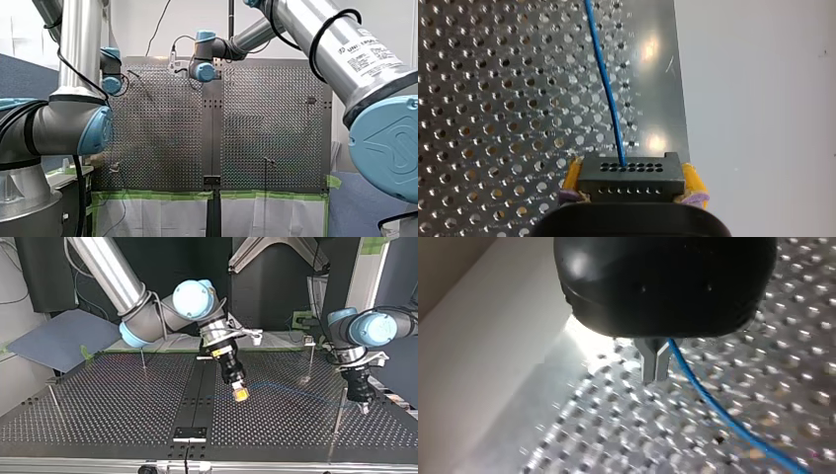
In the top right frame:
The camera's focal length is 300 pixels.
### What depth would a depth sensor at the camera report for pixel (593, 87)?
~29.1 cm

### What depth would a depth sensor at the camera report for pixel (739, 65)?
~33.8 cm

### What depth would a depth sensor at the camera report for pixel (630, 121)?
~29.9 cm

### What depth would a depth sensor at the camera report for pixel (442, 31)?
~26.4 cm

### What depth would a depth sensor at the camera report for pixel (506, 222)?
~27.3 cm

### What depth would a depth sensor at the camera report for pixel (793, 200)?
~35.9 cm

